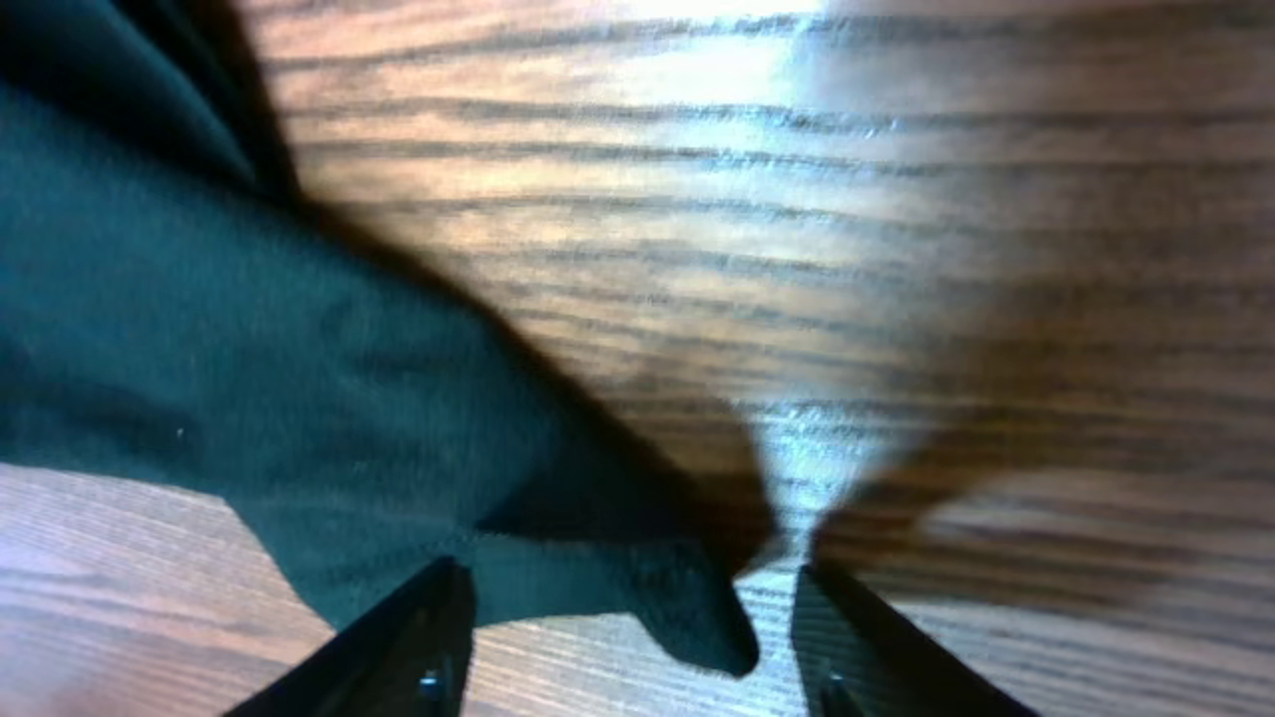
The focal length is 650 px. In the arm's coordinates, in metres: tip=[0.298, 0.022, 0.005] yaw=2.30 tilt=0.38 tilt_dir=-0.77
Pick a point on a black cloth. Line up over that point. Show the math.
Black cloth: pixel (246, 367)
Spot straight below the gripper: (654, 547)
Error right in the picture ≈ -0.083 m
Error up in the picture ≈ 0.017 m
Picture right, in the arm's axes = (cos(yaw), sin(yaw)) = (cos(2.30), sin(2.30)) = (-0.666, 0.746)
Picture up, in the arm's axes = (-sin(yaw), cos(yaw)) = (-0.746, -0.666)
Move = error right × picture right + error up × picture up = -0.083 × (-0.666, 0.746) + 0.017 × (-0.746, -0.666) = (0.043, -0.073) m
New position = tip + move = (0.298, 0.022) + (0.043, -0.073) = (0.341, -0.051) m
Distance to move = √(0.043² + (-0.073)²) = 0.085 m
Already lined up (within 0.02 m)? 0.085 ≥ 0.02, so no
